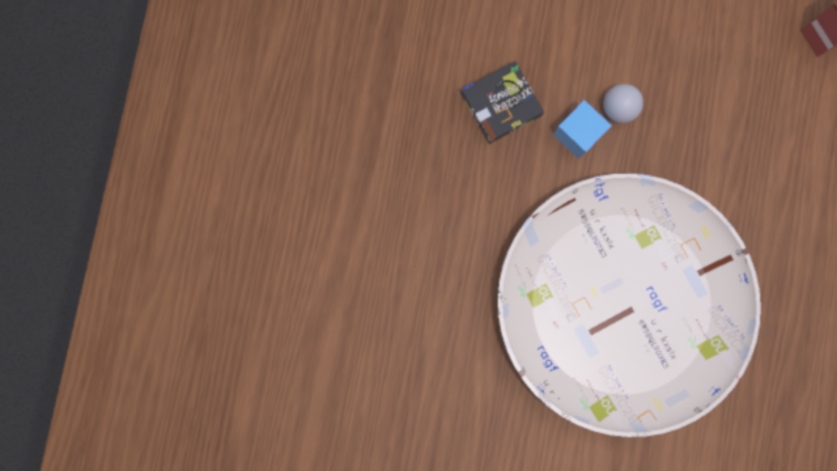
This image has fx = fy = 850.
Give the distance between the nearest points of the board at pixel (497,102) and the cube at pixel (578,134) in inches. 0.9
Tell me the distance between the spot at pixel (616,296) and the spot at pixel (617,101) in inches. 7.8
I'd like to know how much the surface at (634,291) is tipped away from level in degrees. 0
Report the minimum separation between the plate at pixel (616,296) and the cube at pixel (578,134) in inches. 1.1
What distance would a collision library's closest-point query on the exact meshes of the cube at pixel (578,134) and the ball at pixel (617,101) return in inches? 0.5
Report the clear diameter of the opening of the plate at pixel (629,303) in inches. 10.0
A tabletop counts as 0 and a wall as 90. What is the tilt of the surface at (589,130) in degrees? 0
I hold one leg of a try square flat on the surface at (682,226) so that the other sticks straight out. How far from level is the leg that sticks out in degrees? 60
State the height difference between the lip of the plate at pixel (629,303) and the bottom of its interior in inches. 1.2
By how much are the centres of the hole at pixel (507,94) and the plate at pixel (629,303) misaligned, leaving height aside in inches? 9.7
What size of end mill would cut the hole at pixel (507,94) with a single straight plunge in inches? 1.2
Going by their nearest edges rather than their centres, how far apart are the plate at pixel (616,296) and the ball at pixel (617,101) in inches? 2.3
